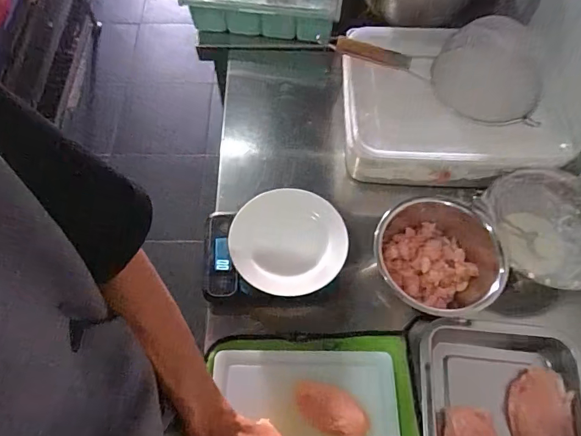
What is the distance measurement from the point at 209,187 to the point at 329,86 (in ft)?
3.37

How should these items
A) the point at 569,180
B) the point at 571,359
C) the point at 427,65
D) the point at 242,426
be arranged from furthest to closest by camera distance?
the point at 427,65 > the point at 569,180 > the point at 571,359 > the point at 242,426

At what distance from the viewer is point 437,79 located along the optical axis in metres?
0.72

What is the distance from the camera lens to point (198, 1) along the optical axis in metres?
0.84

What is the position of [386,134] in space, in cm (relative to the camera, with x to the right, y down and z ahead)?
(15.1, -12.9, 67.3)

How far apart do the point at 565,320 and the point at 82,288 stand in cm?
70.8

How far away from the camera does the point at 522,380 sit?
1.812ft

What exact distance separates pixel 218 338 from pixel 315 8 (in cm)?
60.5

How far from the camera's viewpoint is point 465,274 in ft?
2.04

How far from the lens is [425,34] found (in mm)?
762

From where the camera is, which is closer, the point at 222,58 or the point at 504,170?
the point at 504,170

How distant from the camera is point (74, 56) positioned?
2145 millimetres

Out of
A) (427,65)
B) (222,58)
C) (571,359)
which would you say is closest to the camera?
(571,359)

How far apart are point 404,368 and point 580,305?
1.055ft

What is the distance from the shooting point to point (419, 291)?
0.61 metres

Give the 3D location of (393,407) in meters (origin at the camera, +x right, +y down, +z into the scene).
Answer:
(0.134, 0.248, 0.540)

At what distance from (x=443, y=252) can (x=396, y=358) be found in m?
0.17

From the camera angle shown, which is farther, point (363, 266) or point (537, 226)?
point (363, 266)

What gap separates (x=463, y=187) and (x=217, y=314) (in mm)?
449

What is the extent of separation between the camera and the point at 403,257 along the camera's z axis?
2.053 ft

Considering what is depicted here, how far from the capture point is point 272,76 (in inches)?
34.50

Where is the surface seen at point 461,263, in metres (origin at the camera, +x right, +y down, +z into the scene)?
(0.254, 0.068, 0.625)
